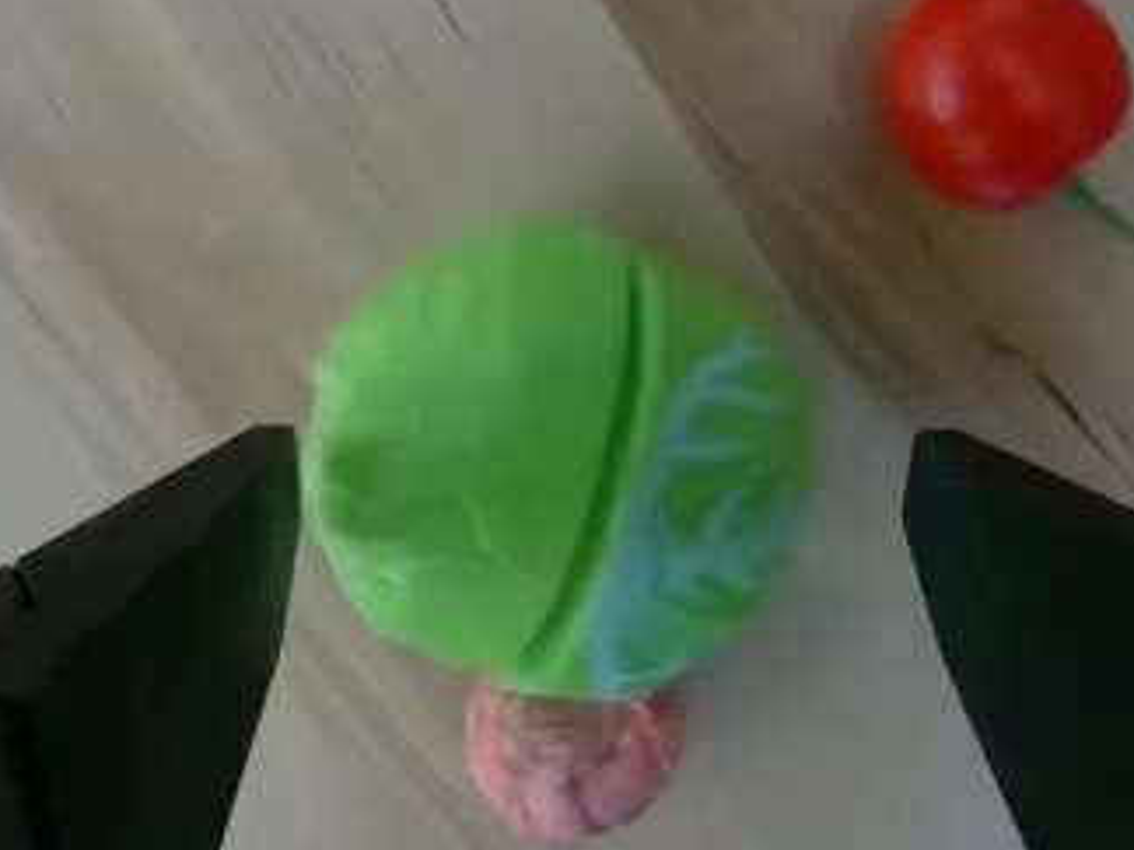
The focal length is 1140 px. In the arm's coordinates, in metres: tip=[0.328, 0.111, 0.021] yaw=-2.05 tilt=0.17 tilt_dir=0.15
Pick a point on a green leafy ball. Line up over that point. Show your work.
Green leafy ball: pixel (561, 466)
Where the gripper would land: (632, 488)
Gap right in the picture: about -0.006 m
Gap up in the picture: about 0.005 m
Picture right, in the arm's axes = (cos(yaw), sin(yaw)) = (cos(-2.05), sin(-2.05)) = (-0.461, -0.887)
Picture up, in the arm's axes = (-sin(yaw), cos(yaw)) = (0.887, -0.461)
Move = gap right * picture right + gap up * picture up = -0.006 * (-0.461, -0.887) + 0.005 * (0.887, -0.461) = (0.007, 0.003) m
Goal = tip + move = (0.328, 0.111) + (0.007, 0.003) = (0.335, 0.114) m
Distance to move = sqrt(0.007^2 + 0.003^2) = 0.008 m
Lined up already (within 0.02 m)? 0.008 < 0.02, so yes
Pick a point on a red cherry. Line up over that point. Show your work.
Red cherry: pixel (1006, 85)
Where the gripper would land: (632, 488)
Gap right in the picture: about 0.037 m
Gap up in the picture: about 0.038 m
Picture right, in the arm's axes = (cos(yaw), sin(yaw)) = (cos(-2.05), sin(-2.05)) = (-0.461, -0.887)
Picture up, in the arm's axes = (-sin(yaw), cos(yaw)) = (0.887, -0.461)
Move = gap right * picture right + gap up * picture up = 0.037 * (-0.461, -0.887) + 0.038 * (0.887, -0.461) = (0.017, -0.050) m
Goal = tip + move = (0.328, 0.111) + (0.017, -0.050) = (0.345, 0.061) m
Distance to move = sqrt(0.017^2 + (-0.050)^2) = 0.053 m
Lined up already (within 0.02 m)? 0.053 >= 0.02, so no
